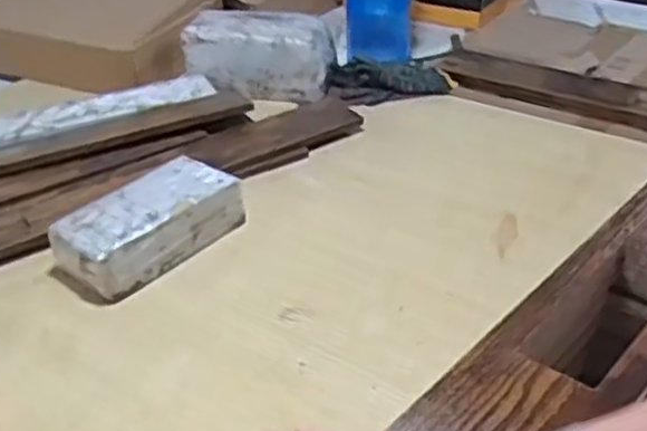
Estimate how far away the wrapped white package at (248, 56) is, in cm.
117.0
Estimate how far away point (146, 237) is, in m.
0.835
